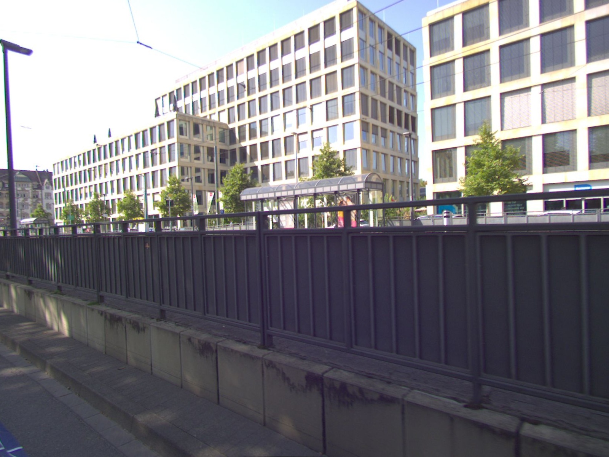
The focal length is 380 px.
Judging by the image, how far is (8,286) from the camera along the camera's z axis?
6451mm

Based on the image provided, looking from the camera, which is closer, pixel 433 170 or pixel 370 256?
pixel 370 256

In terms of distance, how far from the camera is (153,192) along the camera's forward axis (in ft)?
213

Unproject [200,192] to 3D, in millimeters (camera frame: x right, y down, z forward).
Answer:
(-17820, -6033, 63759)

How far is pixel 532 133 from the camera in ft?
99.1

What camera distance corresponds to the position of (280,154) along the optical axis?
60792 millimetres

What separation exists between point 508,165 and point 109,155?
74.1 m

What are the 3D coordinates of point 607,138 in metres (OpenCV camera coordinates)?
(21.20, -6.14, 27.80)

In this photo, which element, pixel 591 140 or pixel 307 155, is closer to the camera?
pixel 591 140

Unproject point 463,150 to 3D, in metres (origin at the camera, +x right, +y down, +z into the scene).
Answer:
(13.69, -6.55, 33.53)

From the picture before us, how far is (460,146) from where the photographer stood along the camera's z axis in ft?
110

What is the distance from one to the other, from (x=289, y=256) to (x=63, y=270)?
11434 mm

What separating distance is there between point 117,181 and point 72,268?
253 feet

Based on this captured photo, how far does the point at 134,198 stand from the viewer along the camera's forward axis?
58223mm

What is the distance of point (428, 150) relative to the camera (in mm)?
35247

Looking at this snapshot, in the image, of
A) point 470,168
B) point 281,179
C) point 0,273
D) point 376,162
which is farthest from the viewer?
point 281,179

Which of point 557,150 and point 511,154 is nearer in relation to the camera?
point 511,154

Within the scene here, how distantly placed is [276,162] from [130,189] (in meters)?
30.3

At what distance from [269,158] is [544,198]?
135 ft

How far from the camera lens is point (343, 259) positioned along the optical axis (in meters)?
14.0

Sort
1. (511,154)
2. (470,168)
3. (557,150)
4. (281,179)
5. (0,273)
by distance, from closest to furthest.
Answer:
1. (0,273)
2. (511,154)
3. (470,168)
4. (557,150)
5. (281,179)

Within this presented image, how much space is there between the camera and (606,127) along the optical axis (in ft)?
91.3

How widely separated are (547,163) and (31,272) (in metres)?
33.6
